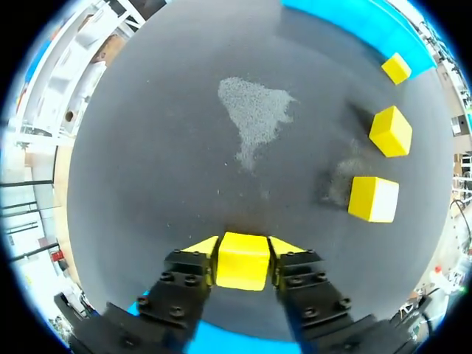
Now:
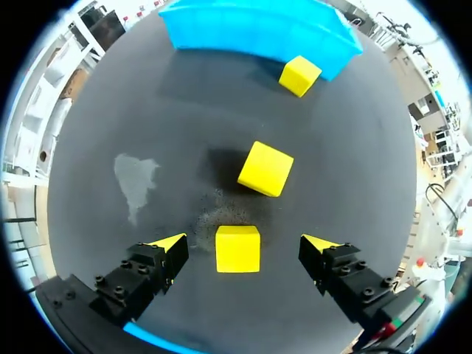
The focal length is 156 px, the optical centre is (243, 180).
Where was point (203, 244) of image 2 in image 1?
[335, 196]
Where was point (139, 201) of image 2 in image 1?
[263, 135]
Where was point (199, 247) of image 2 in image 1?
[331, 199]
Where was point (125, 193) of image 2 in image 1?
[238, 123]
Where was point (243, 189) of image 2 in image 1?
[372, 145]
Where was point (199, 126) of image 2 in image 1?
[333, 77]
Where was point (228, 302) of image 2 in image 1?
[333, 269]
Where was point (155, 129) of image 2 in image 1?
[284, 64]
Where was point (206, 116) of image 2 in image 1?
[337, 71]
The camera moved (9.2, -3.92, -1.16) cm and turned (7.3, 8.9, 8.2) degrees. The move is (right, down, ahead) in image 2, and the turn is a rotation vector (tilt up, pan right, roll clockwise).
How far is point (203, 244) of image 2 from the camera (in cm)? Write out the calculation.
Match in image 1: (335, 196)
Lens distortion: too large to triangulate
Estimated depth ≈ 12.4 cm
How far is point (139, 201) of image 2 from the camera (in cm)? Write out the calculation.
Match in image 1: (263, 135)
Lens distortion: too large to triangulate
Estimated depth ≈ 12.3 cm
